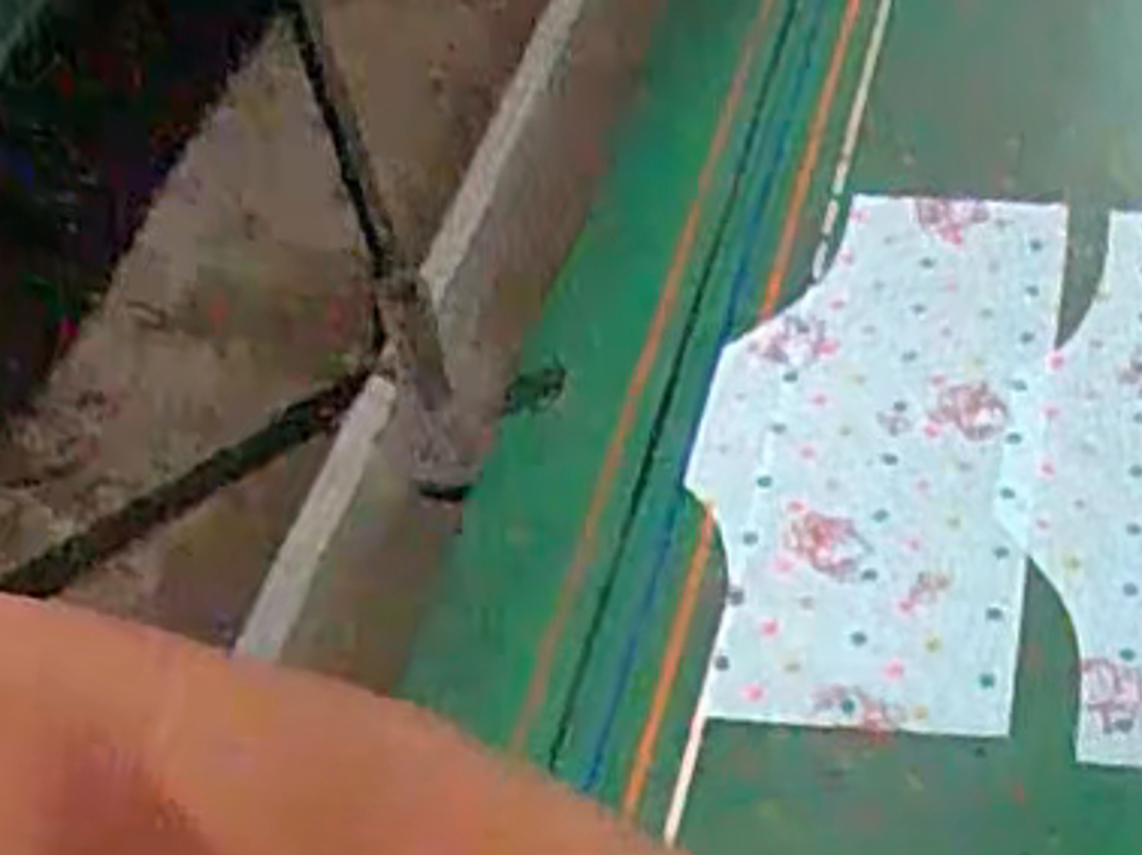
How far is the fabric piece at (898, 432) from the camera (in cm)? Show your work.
Edges: (895, 195), (831, 726)
Actual size ≈ 21.4 cm
Apparent size = sqrt((895 - 831)^2 + (726 - 195)^2) = 535 px
Focal length ≈ 1750 px
Depth = focal length * actual size / apparent size = 1750 * 21.4 / 535 = 70.0 cm
